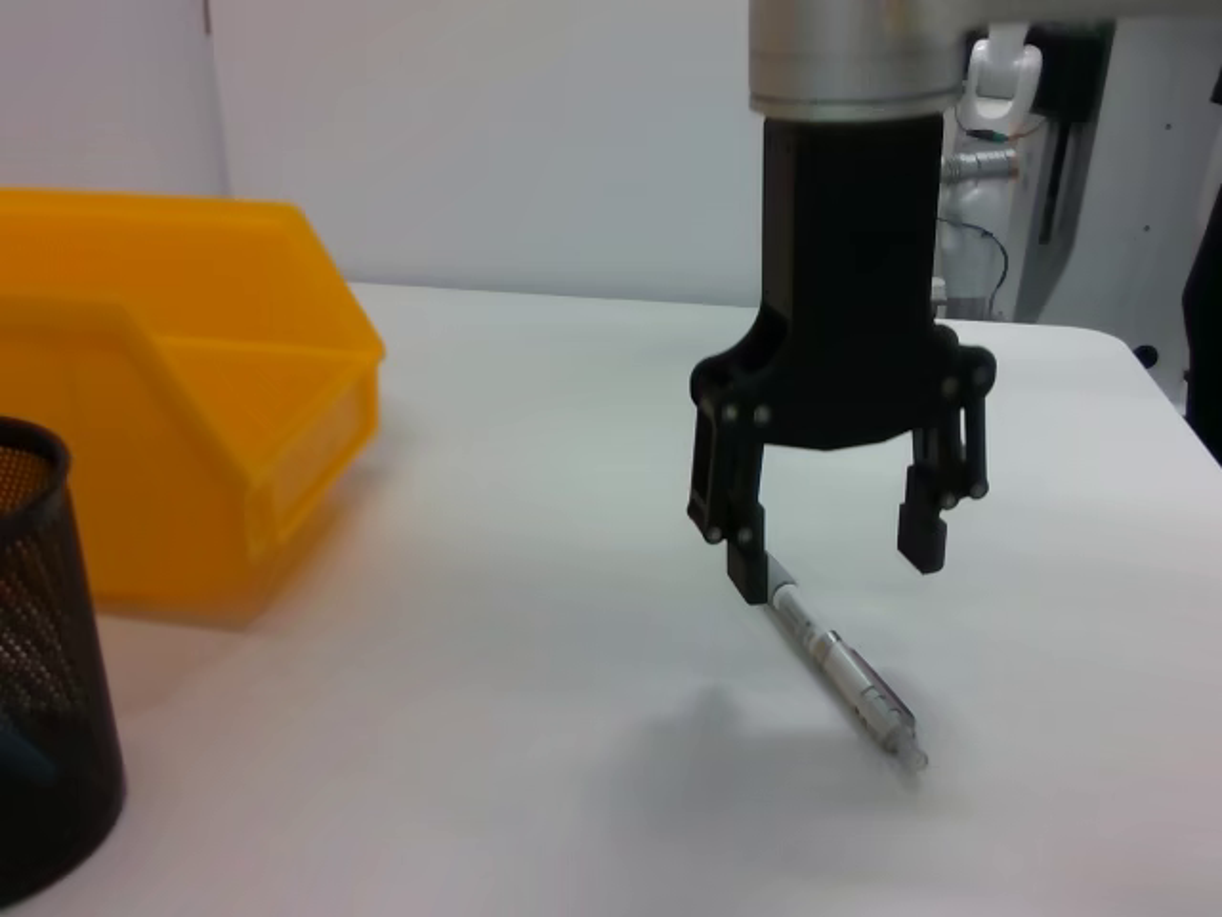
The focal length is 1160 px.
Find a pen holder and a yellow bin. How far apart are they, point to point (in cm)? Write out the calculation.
Pen holder: at (48, 669), depth ~ 29.0 cm
Yellow bin: at (172, 383), depth ~ 37.4 cm
Difference in the image plane ~ 7.7 cm
Depth difference = 37.4 - 29.0 = 8.4 cm
Distance = sqrt(difference in the image plane**2 + depth difference**2) = sqrt(7.7**2 + 8.4**2) = 11.4 cm
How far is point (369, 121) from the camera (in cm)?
78.2
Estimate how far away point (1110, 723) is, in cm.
37.0
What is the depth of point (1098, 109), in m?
1.813
